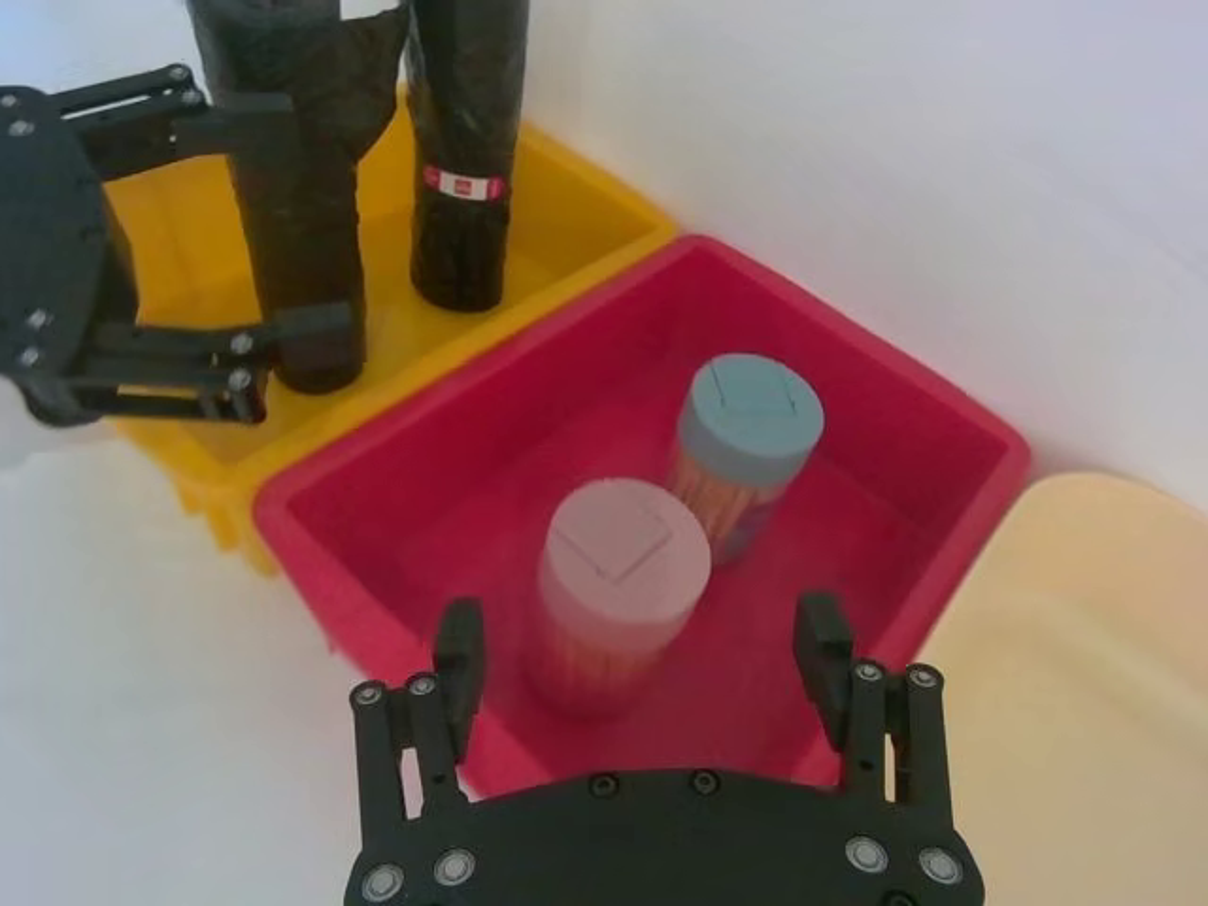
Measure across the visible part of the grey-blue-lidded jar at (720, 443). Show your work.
Actual size ≈ 4.5 cm
Edges: (681, 417), (786, 487)
Size in the image = sqrt((786 - 681)^2 + (487 - 417)^2) = 126 px
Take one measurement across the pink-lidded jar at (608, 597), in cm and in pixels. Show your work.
Actual size ≈ 4.4 cm
Edges: (539, 563), (678, 632)
Size in the image = sqrt((678 - 539)^2 + (632 - 563)^2) = 155 px
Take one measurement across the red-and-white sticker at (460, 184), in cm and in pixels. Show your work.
Actual size ≈ 3.4 cm
Edges: (426, 179), (504, 192)
Size in the image = sqrt((504 - 426)^2 + (192 - 179)^2) = 79 px
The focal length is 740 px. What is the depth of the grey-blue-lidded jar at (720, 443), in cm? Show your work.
Depth = focal length * actual size / size in the image = 740 * 4.5 / 126 = 26.4 cm
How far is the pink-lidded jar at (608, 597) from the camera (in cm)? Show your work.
Depth = focal length * actual size / size in the image = 740 * 4.4 / 155 = 21.0 cm
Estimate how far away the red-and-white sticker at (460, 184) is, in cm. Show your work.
Depth = focal length * actual size / size in the image = 740 * 3.4 / 79 = 31.8 cm
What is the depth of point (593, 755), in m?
0.26
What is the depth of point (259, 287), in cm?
29.0
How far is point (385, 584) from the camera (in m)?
0.28
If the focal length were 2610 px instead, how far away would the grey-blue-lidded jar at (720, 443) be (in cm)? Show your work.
Depth = focal length * actual size / size in the image = 2610 * 4.5 / 126 = 93.2 cm
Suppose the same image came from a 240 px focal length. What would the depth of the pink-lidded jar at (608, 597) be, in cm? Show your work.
Depth = focal length * actual size / size in the image = 240 * 4.4 / 155 = 6.8 cm
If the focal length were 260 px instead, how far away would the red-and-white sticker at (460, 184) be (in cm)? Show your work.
Depth = focal length * actual size / size in the image = 260 * 3.4 / 79 = 11.2 cm
